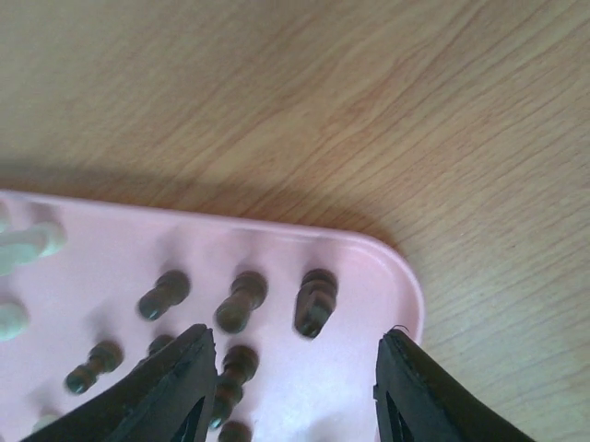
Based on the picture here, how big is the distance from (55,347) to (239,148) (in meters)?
0.148

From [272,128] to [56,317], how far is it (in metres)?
0.150

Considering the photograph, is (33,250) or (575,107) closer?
(575,107)

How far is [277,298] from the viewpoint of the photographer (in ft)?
0.547

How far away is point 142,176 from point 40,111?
56 millimetres

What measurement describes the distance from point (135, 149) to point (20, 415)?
173 mm

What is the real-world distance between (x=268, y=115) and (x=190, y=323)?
4.17 inches

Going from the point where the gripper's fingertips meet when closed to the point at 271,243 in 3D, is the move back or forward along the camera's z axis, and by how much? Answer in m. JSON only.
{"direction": "forward", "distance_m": 0.066}

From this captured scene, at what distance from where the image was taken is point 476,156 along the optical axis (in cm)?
14.4

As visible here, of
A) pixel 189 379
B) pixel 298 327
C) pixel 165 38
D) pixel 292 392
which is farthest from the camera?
pixel 292 392

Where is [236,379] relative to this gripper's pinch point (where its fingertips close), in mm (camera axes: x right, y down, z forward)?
(-26, 34, 58)

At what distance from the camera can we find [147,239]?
16.9 centimetres

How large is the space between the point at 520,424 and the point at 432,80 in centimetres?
16.1

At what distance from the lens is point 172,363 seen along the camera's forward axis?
0.071 metres

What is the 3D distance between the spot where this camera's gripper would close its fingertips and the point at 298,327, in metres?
0.034

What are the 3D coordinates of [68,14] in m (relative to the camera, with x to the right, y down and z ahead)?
(-0.097, -0.089, 0.153)

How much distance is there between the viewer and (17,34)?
0.518ft

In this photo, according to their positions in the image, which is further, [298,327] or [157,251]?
[157,251]

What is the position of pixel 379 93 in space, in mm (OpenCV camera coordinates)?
(33, -51, 144)

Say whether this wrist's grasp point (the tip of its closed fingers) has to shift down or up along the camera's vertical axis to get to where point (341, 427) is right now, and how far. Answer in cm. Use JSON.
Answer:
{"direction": "down", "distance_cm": 6.9}

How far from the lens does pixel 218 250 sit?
6.52 inches

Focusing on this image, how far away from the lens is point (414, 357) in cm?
7.3

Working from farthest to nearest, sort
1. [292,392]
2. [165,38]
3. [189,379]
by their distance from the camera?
[292,392] > [165,38] > [189,379]

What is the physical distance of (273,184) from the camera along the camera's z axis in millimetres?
158

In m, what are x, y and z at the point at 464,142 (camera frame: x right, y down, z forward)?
(0.067, -0.031, 0.143)

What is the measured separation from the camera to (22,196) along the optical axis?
16.3cm
